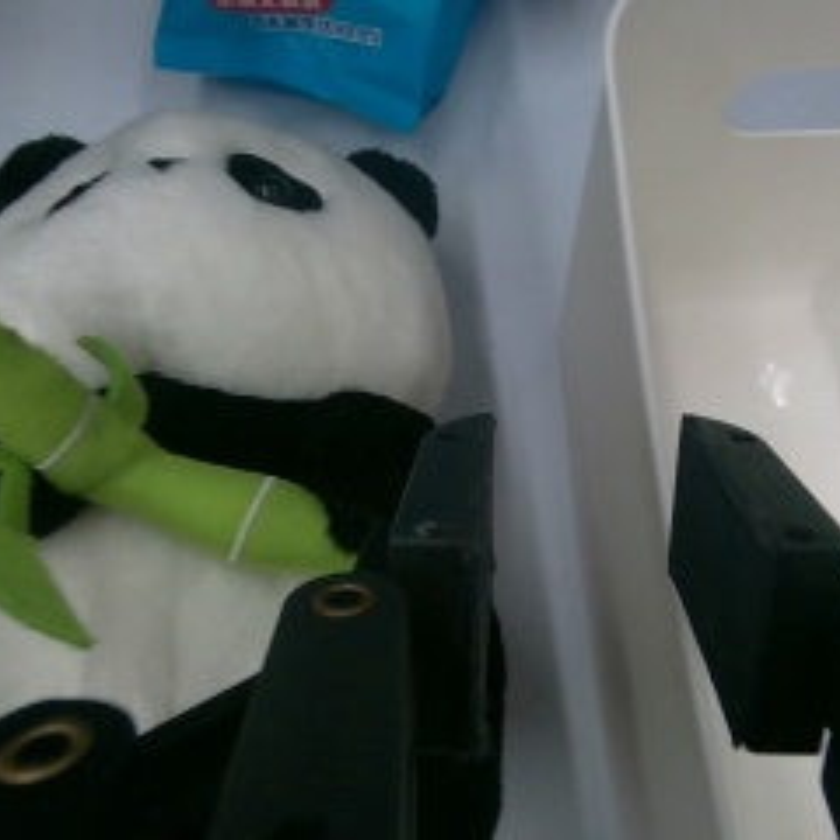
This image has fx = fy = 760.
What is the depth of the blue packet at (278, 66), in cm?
30.1
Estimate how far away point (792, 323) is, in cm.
28.4
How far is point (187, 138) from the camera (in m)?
0.200
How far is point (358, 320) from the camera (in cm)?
19.7
